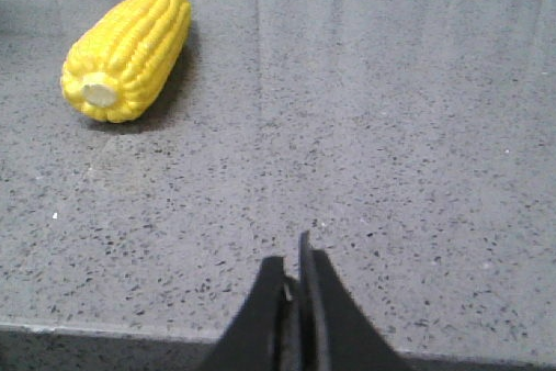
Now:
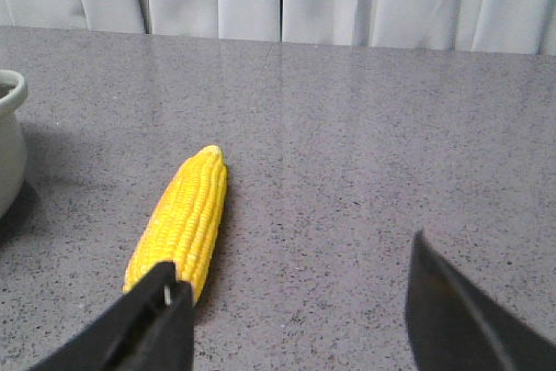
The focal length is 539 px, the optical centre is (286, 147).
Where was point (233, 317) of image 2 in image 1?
[196, 124]
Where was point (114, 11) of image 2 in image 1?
out of view
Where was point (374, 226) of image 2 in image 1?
[360, 59]
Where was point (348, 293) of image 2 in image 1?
[332, 105]
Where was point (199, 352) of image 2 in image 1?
[154, 150]
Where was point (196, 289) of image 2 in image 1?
[150, 80]
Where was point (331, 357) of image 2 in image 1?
[313, 151]
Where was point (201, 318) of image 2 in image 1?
[158, 125]
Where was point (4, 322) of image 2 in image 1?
out of view
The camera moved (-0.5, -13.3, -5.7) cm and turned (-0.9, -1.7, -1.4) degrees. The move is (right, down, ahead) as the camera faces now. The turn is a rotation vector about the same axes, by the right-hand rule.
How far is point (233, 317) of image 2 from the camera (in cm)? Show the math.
In image 1: (196, 124)
Lens distortion: small
Without the rotation = (196, 124) rotated by (0.9, 1.7, 1.4) degrees = (213, 114)
Parallax in y = 114 - 317 = -203 px
Pixels from centre = 114 - 147 = -33 px
Depth = (focal length * move down - pixels from centre * move ahead) / parallax = (539 * (-13.3) - (-33) * (-5.7)) / (-203) = (-7168.7 - 188.1) / (-203) = -7356.8 / (-203) = 36.2 cm
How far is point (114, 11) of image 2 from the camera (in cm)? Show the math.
In image 1: out of view, so can't triangulate
Estimated depth: about 78.7 cm
